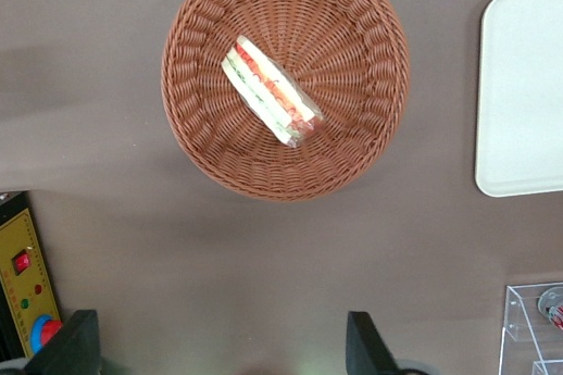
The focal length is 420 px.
sideways and vertical correction to aim the gripper at the basket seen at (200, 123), in centimetres?
5.9 cm to the left, 6.4 cm up
Robot self-check: advance 93 cm in gripper direction; still short of the basket? (Y/N)
N
